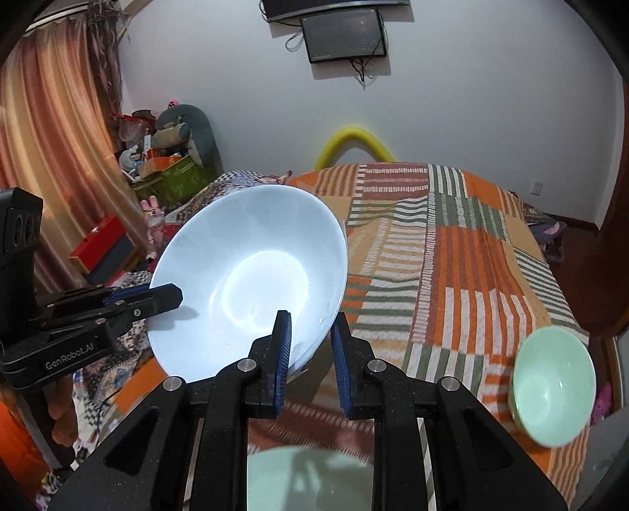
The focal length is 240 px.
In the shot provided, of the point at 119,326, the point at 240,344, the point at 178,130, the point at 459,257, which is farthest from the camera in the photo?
the point at 178,130

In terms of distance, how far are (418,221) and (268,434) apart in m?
0.471

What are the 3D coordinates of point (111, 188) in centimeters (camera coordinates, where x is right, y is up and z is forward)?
(-130.8, 48.4, 117.1)

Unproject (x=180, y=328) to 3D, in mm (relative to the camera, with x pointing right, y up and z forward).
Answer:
(-91, -48, 152)

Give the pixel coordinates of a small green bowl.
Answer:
(555, 385)

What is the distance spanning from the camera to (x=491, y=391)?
0.605ft

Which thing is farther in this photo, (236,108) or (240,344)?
(236,108)

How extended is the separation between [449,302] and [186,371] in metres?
0.315

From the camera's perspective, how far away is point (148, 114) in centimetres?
122.4

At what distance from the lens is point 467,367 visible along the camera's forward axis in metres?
0.217

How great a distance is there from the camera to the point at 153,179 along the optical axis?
47.18 inches

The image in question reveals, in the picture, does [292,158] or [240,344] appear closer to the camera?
[240,344]

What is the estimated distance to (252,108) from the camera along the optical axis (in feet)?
4.083

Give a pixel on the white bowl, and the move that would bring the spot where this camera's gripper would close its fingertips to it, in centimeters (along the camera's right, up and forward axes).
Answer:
(251, 282), offset (-4.4, 2.0, 5.4)

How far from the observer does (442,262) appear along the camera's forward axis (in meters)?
0.357

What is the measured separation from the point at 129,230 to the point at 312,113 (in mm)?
1415

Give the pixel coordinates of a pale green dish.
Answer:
[307,480]

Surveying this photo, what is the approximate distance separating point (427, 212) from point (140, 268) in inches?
40.07

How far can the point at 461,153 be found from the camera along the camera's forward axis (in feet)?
3.585

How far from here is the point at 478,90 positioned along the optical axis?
79.9 cm
